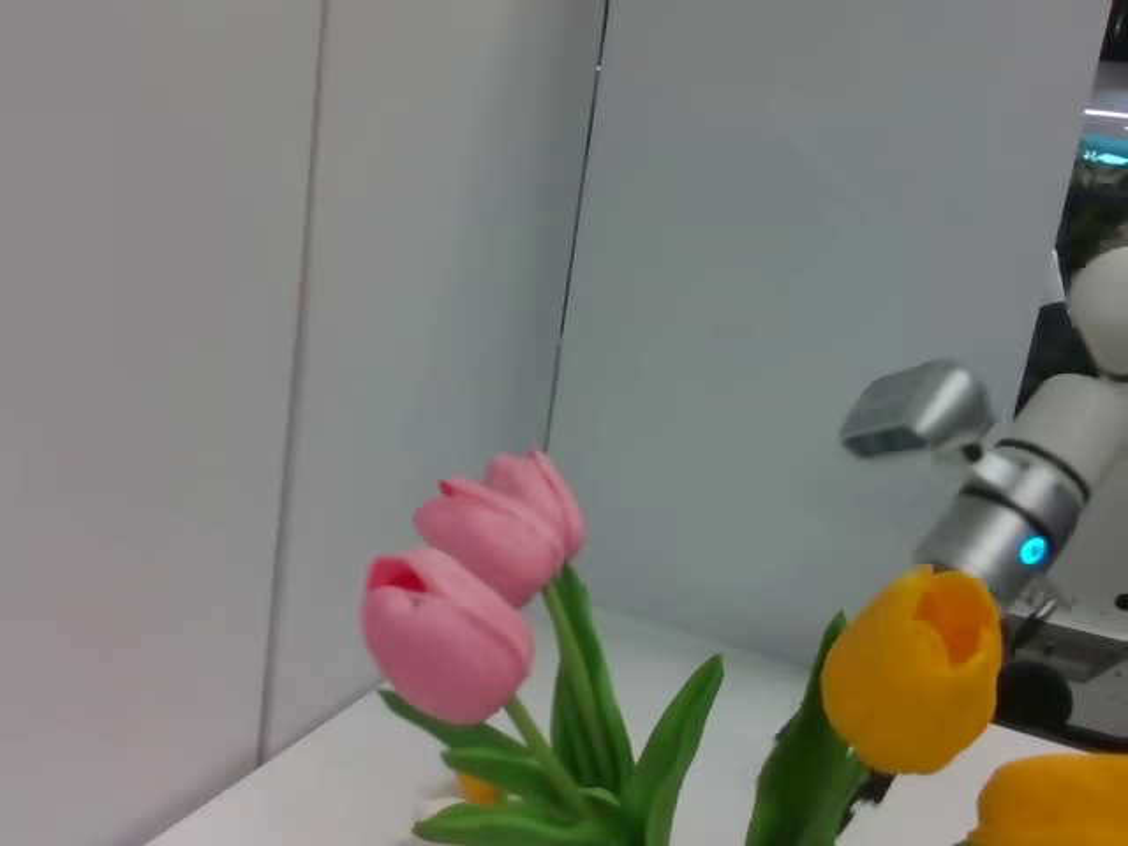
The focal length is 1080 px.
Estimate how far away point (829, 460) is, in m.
1.026
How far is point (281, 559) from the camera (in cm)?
70.1
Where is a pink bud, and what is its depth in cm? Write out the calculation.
Position in the image: (452, 647)
Edges: (395, 688), (481, 583)
Size in pixels = sqrt((481 - 395)^2 + (688 - 583)^2) = 136 px
True size ≈ 3.1 cm
Depth = focal length * true size / size in pixels = 1080 * 3.1 / 136 = 24.6 cm
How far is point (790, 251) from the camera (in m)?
1.018
